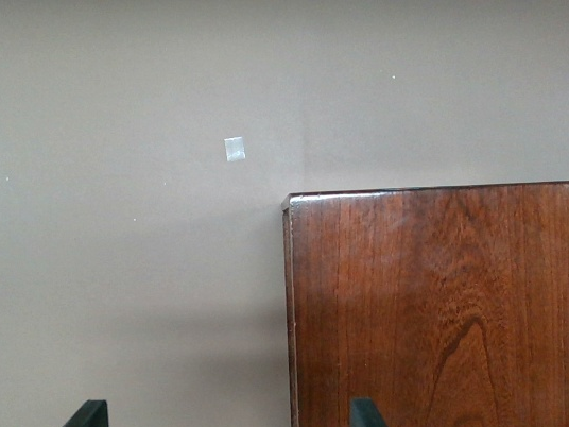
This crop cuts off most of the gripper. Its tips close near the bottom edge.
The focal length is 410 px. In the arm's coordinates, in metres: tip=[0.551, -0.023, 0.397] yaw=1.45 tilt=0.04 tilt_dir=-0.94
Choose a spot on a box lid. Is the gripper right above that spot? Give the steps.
Box lid: pixel (440, 339)
Going straight down, the gripper lands at: (258, 269)
Gap right in the image ≈ 0.164 m
Gap up in the image ≈ -0.034 m
Image right, in the arm's axes = (cos(yaw), sin(yaw)) = (cos(1.45), sin(1.45)) = (0.121, 0.993)
Image up, in the arm's axes = (-sin(yaw), cos(yaw)) = (-0.993, 0.121)
Move = gap right × image right + gap up × image up = 0.164 × (0.121, 0.993) + (-0.034) × (-0.993, 0.121) = (0.054, 0.159) m
Target = tip + move = (0.551, -0.023) + (0.054, 0.159) = (0.605, 0.136) m
Distance to move = √(0.054² + 0.159²) = 0.168 m
Lined up (within 0.02 m)? 0.168 ≥ 0.02, so no
